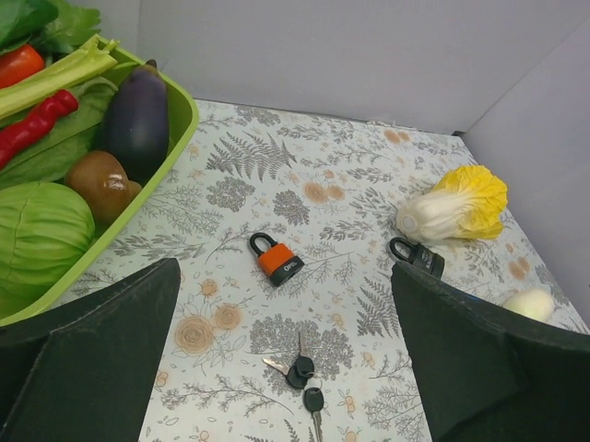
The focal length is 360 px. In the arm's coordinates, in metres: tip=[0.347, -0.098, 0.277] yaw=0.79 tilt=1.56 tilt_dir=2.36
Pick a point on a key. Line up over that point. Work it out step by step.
Key: at (296, 381)
Going straight down, the gripper lands at: (171, 402)
Offset right in the image: about 0.123 m
Offset up in the image: about 0.032 m
Image right, in the arm's axes = (cos(yaw), sin(yaw)) = (cos(0.79), sin(0.79)) = (0.704, 0.710)
Image up, in the arm's axes = (-sin(yaw), cos(yaw)) = (-0.710, 0.704)
Move = offset right * image right + offset up * image up = 0.123 * (0.704, 0.710) + 0.032 * (-0.710, 0.704) = (0.064, 0.110) m
Goal = tip + move = (0.347, -0.098) + (0.064, 0.110) = (0.411, 0.012) m
Length of the move = sqrt(0.064^2 + 0.110^2) = 0.127 m
Lined up before moving (within 0.02 m)? 0.127 >= 0.02, so no
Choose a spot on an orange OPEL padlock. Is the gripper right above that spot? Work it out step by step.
Orange OPEL padlock: at (279, 262)
Going straight down, the gripper lands at: (171, 402)
Offset right in the image: about 0.091 m
Offset up in the image: about 0.160 m
Image right, in the arm's axes = (cos(yaw), sin(yaw)) = (cos(0.79), sin(0.79)) = (0.704, 0.710)
Image up, in the arm's axes = (-sin(yaw), cos(yaw)) = (-0.710, 0.704)
Move = offset right * image right + offset up * image up = 0.091 * (0.704, 0.710) + 0.160 * (-0.710, 0.704) = (-0.050, 0.177) m
Goal = tip + move = (0.347, -0.098) + (-0.050, 0.177) = (0.297, 0.079) m
Length of the move = sqrt((-0.050)^2 + 0.177^2) = 0.184 m
Lined up (within 0.02 m)? 0.184 >= 0.02, so no
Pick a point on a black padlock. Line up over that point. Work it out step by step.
Black padlock: at (420, 257)
Going straight down, the gripper lands at: (171, 402)
Offset right in the image: about 0.319 m
Offset up in the image: about 0.227 m
Image right, in the arm's axes = (cos(yaw), sin(yaw)) = (cos(0.79), sin(0.79)) = (0.704, 0.710)
Image up, in the arm's axes = (-sin(yaw), cos(yaw)) = (-0.710, 0.704)
Move = offset right * image right + offset up * image up = 0.319 * (0.704, 0.710) + 0.227 * (-0.710, 0.704) = (0.063, 0.386) m
Goal = tip + move = (0.347, -0.098) + (0.063, 0.386) = (0.410, 0.288) m
Length of the move = sqrt(0.063^2 + 0.386^2) = 0.391 m
Lined up before moving (within 0.02 m)? 0.391 >= 0.02, so no
